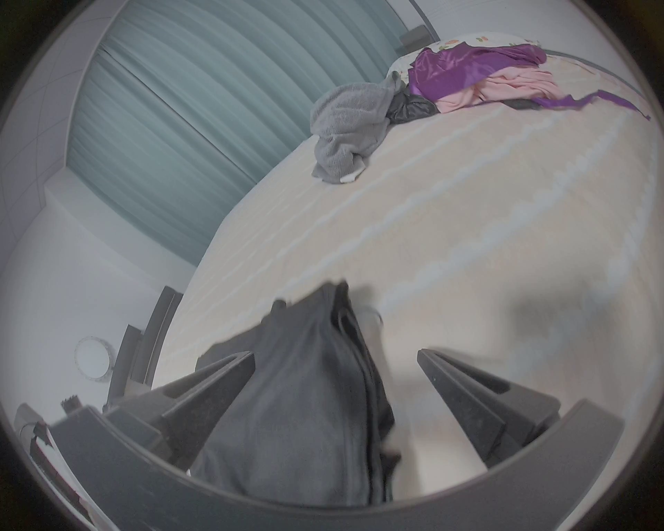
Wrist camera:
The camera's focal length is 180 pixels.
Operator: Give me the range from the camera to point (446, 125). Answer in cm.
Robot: 19 centimetres
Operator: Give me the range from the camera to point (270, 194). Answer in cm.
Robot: 59 centimetres
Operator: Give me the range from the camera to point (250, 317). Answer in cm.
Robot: 23 centimetres
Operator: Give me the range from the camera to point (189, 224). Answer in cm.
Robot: 165 centimetres
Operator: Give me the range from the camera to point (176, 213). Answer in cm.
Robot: 153 centimetres
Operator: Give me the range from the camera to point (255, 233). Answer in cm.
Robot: 43 centimetres
